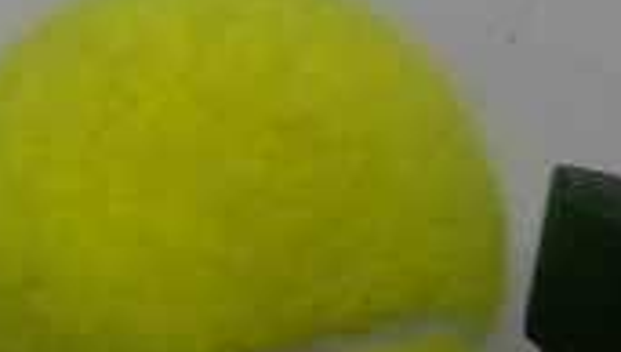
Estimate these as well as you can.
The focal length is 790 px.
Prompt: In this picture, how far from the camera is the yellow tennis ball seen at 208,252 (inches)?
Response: About 2.7 inches

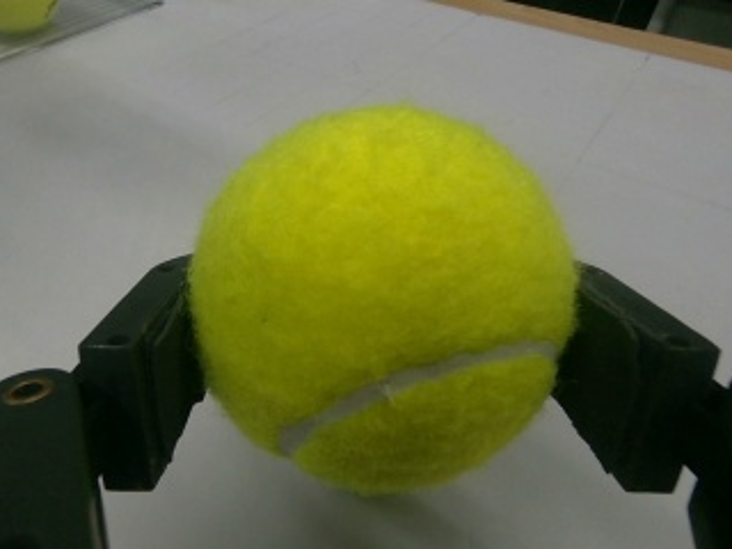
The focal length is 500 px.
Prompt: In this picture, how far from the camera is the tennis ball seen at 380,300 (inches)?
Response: About 2.2 inches

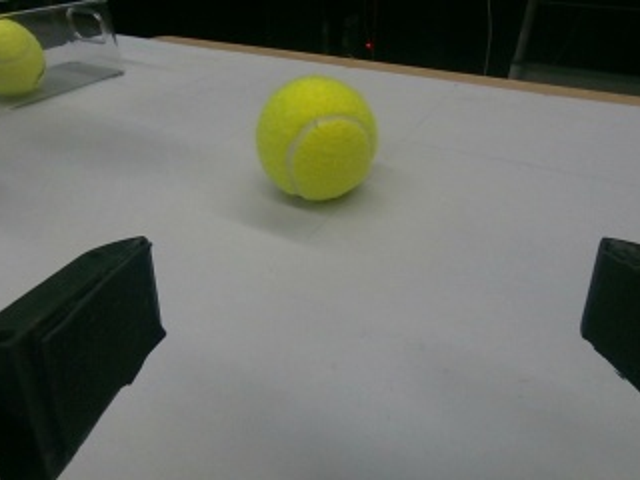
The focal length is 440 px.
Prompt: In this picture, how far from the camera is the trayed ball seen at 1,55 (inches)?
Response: About 14.2 inches

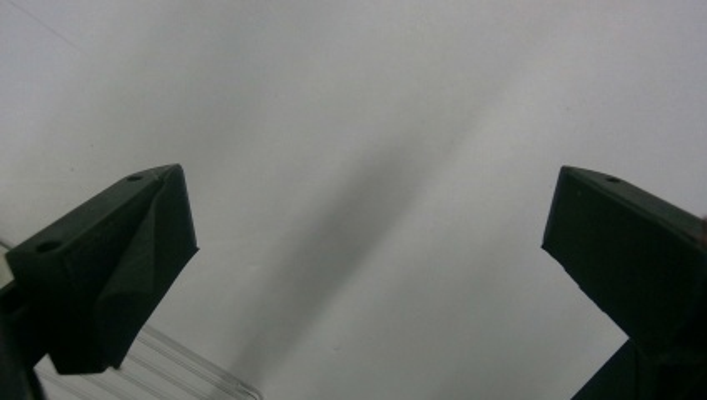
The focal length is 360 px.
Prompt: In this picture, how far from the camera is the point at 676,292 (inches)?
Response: About 2.4 inches

